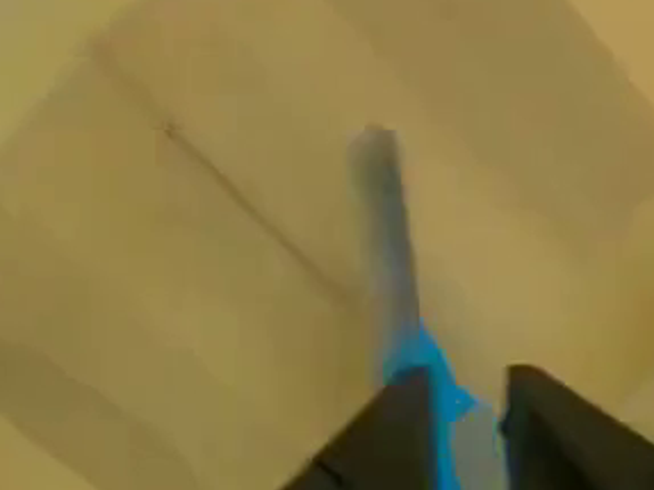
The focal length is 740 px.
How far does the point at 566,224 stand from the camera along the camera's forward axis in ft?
0.644

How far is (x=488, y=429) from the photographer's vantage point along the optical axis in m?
0.206

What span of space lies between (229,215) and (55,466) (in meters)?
0.081

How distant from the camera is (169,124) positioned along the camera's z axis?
0.185 m

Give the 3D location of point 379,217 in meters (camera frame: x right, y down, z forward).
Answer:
(0.014, -0.007, 0.192)

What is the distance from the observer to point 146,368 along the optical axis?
19.7 cm

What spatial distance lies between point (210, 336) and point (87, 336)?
0.030 meters

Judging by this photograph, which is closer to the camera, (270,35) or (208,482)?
(270,35)

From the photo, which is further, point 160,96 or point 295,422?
point 295,422

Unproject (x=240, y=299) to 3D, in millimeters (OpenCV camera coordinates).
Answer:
(-22, 14, 195)

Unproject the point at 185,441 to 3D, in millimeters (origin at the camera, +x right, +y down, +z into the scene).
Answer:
(-37, 53, 203)

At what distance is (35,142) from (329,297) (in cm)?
8.0

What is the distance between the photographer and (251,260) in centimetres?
19.3

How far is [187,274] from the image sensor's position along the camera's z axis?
192 millimetres

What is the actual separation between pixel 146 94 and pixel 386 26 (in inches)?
2.34

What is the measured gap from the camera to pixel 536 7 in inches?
7.25

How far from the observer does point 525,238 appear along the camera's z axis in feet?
0.645

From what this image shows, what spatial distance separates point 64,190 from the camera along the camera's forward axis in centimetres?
18.7

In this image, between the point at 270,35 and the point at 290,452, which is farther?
the point at 290,452

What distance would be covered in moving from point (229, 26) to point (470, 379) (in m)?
0.111
